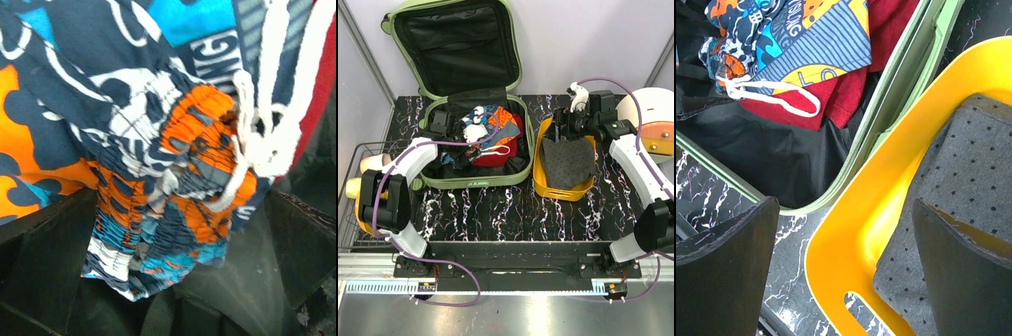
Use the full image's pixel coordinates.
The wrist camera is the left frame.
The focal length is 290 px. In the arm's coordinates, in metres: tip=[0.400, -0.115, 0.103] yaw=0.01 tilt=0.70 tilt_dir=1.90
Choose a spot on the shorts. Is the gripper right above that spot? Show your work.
Shorts: pixel (168, 193)
Spot straight below the gripper: (180, 196)
Error right in the picture ~ 0.002 m
Error up in the picture ~ 0.011 m
Picture right, in the arm's axes = (cos(yaw), sin(yaw)) = (cos(0.01), sin(0.01)) = (1.000, 0.010)
Picture up, in the arm's axes = (-sin(yaw), cos(yaw)) = (-0.010, 1.000)
Move = error right * picture right + error up * picture up = 0.002 * (1.000, 0.010) + 0.011 * (-0.010, 1.000) = (0.002, 0.011) m
Goal = tip + move = (0.400, -0.115) + (0.002, 0.011) = (0.402, -0.104) m
Length of the move = sqrt(0.002**2 + 0.011**2) = 0.011 m
Lined up (within 0.02 m)? 0.011 < 0.02, so yes
